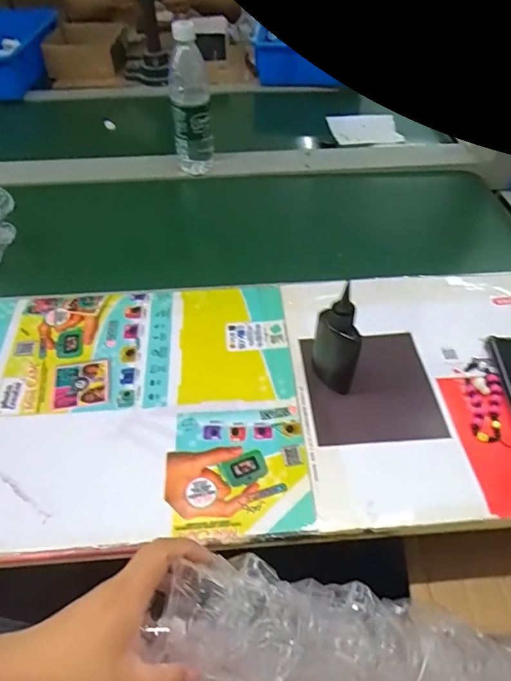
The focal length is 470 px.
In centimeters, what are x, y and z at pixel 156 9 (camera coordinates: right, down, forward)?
(-24.2, -81.0, 115.4)

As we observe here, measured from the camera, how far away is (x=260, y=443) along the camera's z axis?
0.486 m

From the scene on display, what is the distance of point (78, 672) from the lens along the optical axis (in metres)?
0.293

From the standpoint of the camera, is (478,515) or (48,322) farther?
(48,322)

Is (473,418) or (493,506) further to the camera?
(473,418)

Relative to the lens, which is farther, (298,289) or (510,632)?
(298,289)

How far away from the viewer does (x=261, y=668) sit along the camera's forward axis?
33.3cm

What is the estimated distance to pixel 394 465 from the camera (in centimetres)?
46.8

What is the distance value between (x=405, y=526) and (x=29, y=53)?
51.52 inches

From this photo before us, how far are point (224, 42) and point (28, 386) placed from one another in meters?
1.075

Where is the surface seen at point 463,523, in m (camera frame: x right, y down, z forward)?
(0.192, 0.169, 0.435)

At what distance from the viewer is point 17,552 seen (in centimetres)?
41.3

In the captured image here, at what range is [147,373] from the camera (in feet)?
1.783

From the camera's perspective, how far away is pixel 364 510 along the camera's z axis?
439 millimetres

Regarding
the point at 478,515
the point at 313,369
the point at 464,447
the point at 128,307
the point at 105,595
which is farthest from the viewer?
the point at 128,307

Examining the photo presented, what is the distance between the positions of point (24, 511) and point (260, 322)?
0.330 metres

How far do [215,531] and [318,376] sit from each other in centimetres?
20.8

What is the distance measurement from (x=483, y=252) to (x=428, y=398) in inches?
21.19

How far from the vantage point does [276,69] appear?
45.71 inches

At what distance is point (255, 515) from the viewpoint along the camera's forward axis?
0.436m

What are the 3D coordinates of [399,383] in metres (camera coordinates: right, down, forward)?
(0.163, 0.049, 0.533)

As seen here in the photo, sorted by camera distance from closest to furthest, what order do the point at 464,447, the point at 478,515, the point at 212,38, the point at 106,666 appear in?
the point at 106,666, the point at 478,515, the point at 464,447, the point at 212,38

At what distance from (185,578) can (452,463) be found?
0.282 meters
